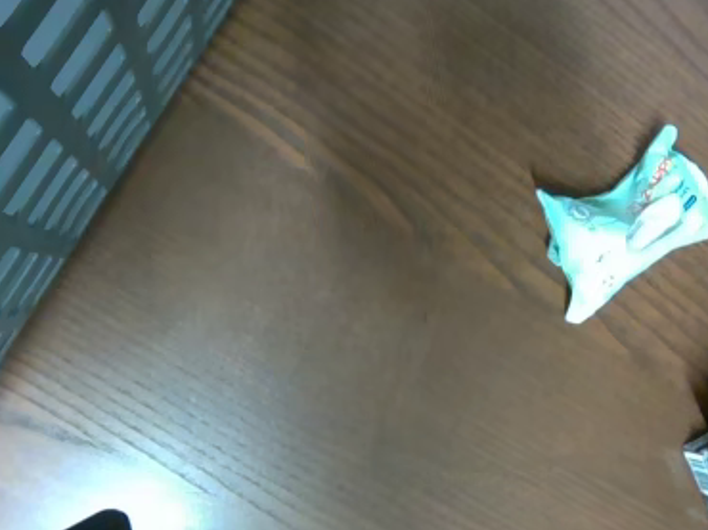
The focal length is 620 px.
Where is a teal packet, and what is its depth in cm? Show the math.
Location: (615, 230)
Endpoints: (551, 260), (706, 181)
Size in pixels = √((706 - 551)² + (260 - 181)²) = 174 px
True size ≈ 10.6 cm
Distance = focal length · true size / size in pixels = 620 · 10.6 / 174 = 37.8 cm
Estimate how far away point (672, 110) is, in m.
0.403
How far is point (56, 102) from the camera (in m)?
0.200
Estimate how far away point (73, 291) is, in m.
0.320
